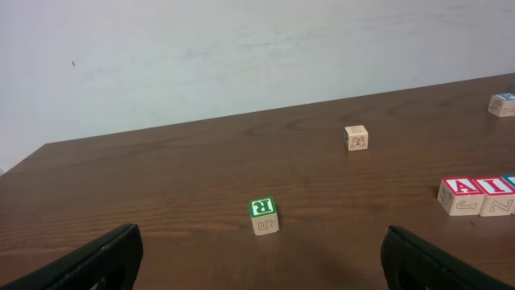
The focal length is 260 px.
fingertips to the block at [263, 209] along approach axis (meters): 0.167
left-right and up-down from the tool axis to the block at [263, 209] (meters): right by 0.005, down by 0.127
